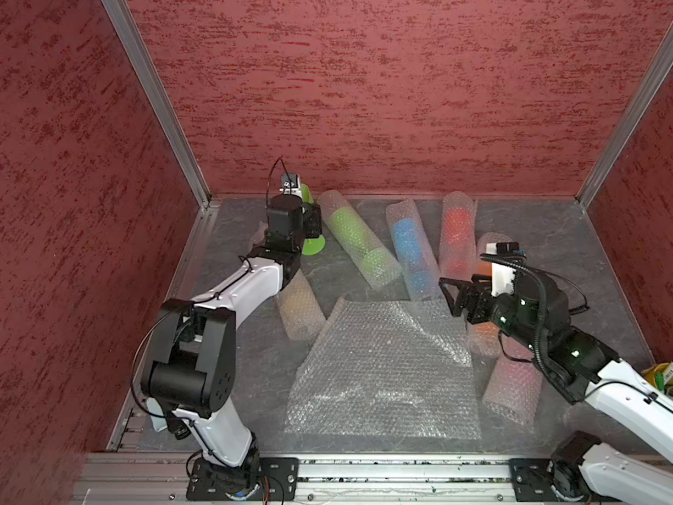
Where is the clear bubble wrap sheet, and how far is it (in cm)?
(370, 358), 90.6 cm
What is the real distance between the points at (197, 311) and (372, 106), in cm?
68.3
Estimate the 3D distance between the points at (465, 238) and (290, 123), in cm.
54.9
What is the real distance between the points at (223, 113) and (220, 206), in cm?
31.3
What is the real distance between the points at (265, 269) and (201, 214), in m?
0.73
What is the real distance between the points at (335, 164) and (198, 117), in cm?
38.3
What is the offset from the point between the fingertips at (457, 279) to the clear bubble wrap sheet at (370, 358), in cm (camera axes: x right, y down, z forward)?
-17.1, 19.5, 13.7
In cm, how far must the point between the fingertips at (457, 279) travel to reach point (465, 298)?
9.9
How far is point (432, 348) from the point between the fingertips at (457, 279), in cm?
24.0
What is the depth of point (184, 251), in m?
1.16
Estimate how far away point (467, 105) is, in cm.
100.6
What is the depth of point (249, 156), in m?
1.15
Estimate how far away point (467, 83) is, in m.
0.96
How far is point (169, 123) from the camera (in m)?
1.03
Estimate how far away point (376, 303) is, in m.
0.99
